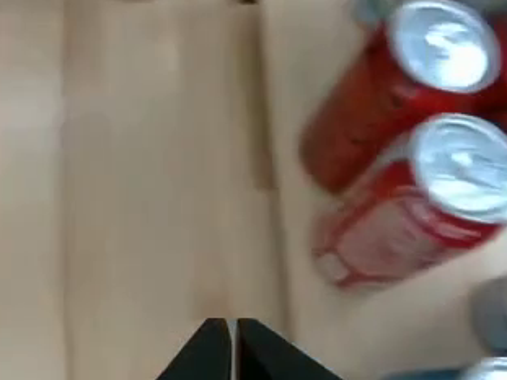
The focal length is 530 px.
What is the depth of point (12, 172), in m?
0.379
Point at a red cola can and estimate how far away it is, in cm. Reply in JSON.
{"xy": [419, 72], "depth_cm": 24.9}
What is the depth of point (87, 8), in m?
0.428
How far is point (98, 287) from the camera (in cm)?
36.5
